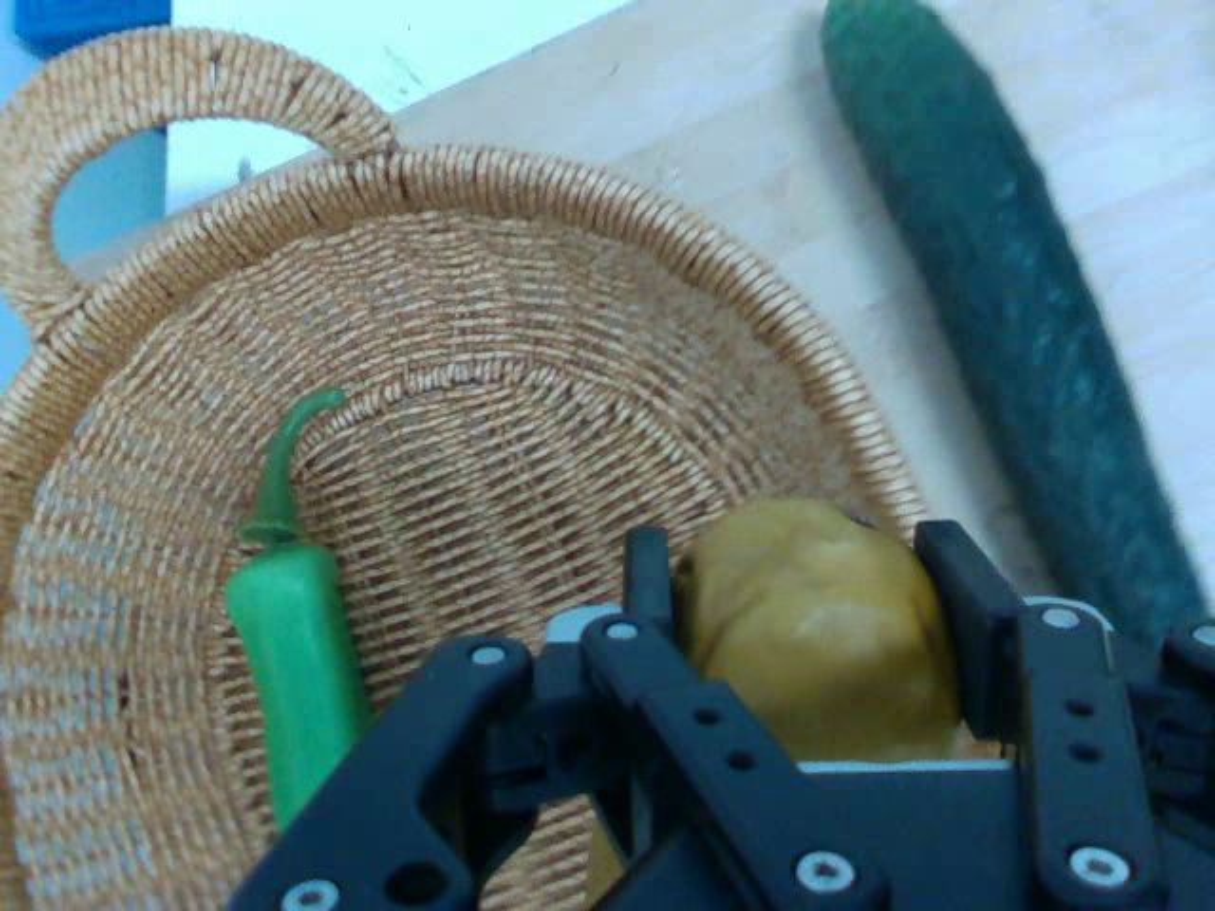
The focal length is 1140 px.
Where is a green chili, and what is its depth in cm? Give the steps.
Position in the image: (285, 598)
Edge pixels: (231, 614), (342, 604)
Apparent size = √((342 - 231)² + (614 - 604)²) = 111 px
Actual size ≈ 3.0 cm
Distance = focal length × actual size / apparent size = 1140 × 3.0 / 111 = 30.8 cm
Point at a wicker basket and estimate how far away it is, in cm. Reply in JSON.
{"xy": [566, 361], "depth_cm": 33.5}
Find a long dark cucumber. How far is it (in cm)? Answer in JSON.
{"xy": [955, 171], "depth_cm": 29.2}
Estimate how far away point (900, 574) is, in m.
0.172
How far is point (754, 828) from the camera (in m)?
0.096
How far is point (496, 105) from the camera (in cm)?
35.5
